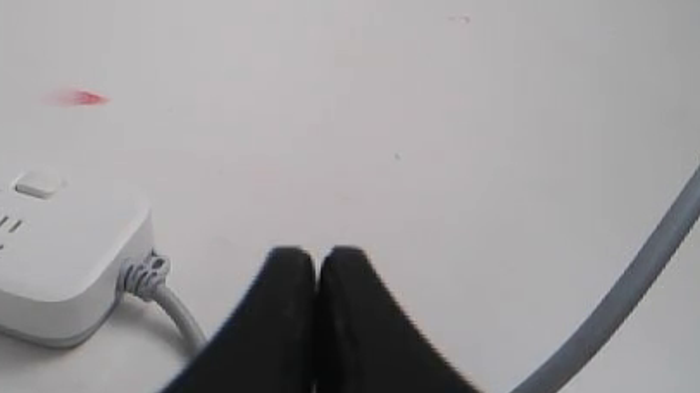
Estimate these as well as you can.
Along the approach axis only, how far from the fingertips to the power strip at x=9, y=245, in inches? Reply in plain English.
The along-axis distance from the fingertips to the power strip at x=9, y=245 works out to 7.6 in.
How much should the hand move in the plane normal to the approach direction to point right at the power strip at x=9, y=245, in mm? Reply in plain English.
The in-plane displacement from the gripper axis to the power strip at x=9, y=245 amounts to 114 mm left and 90 mm down.
